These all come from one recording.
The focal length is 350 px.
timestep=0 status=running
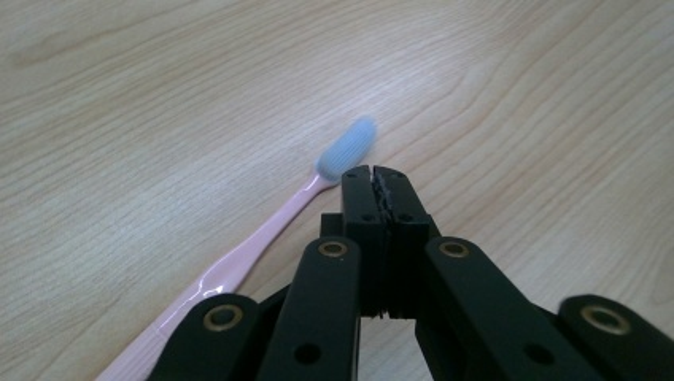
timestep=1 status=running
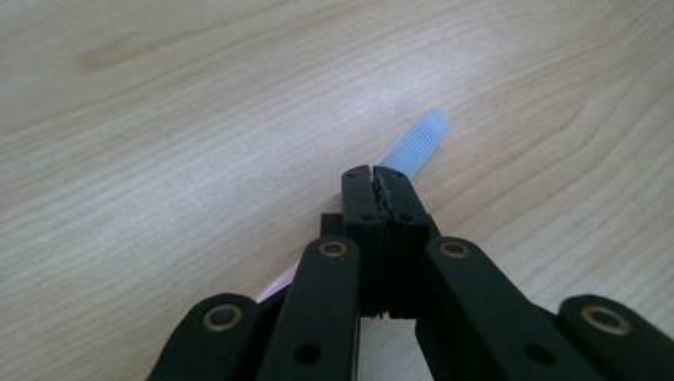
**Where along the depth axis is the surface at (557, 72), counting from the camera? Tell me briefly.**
Depth: 13.1 centimeters.

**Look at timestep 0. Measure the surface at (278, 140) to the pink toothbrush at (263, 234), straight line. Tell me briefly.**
Roughly 3.6 centimeters in a straight line.

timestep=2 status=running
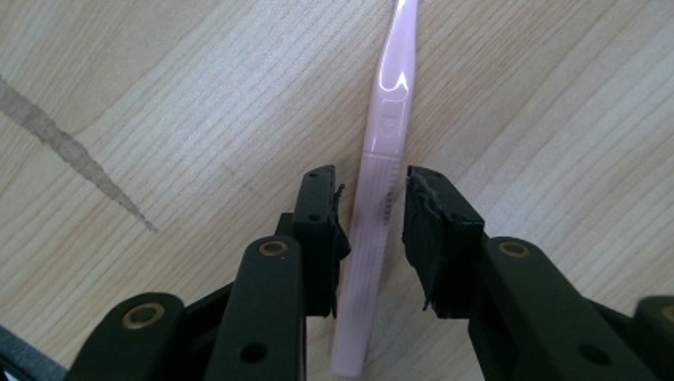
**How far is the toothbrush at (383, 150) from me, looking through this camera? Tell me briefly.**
The toothbrush at (383, 150) sits about 11.1 centimeters away.

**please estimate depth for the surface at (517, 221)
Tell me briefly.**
Looks like 12.0 centimeters.

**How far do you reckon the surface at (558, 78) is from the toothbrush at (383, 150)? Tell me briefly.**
6.0 centimeters or so.

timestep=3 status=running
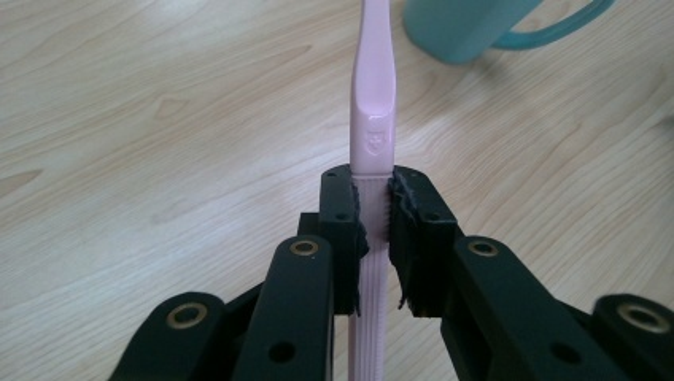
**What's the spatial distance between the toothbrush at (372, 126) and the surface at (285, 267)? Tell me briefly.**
Around 4.3 centimeters, point to point.

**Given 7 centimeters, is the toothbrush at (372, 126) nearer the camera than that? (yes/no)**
no

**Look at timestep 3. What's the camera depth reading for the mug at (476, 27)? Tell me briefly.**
About 22.7 centimeters.

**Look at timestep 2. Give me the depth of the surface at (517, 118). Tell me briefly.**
It's roughly 11.2 centimeters from the lens.

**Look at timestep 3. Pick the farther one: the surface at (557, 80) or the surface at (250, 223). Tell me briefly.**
The surface at (557, 80) is more distant.

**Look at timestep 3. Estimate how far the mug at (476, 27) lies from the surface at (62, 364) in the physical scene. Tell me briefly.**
Estimated: 29.7 centimeters.

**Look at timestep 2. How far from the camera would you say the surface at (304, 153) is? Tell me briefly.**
11.4 centimeters from the camera.

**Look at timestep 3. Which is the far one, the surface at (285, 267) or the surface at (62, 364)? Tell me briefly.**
The surface at (62, 364) is more distant.

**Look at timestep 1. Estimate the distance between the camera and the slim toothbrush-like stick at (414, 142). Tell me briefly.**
Its depth is about 11.9 centimeters.

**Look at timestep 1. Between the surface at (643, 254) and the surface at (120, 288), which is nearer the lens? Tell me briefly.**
It's the surface at (120, 288).

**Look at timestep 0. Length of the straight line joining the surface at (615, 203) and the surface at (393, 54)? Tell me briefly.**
I'd say 12.0 centimeters.

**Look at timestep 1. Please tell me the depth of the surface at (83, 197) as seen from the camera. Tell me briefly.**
About 10.2 centimeters.

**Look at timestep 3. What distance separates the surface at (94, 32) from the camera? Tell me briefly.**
About 20.8 centimeters from the camera.

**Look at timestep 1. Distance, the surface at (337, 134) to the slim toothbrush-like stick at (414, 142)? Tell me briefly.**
My estimate is 2.7 centimeters.

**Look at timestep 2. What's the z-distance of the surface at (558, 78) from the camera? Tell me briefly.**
Depth: 10.9 centimeters.

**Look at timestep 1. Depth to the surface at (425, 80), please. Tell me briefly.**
Depth: 12.3 centimeters.

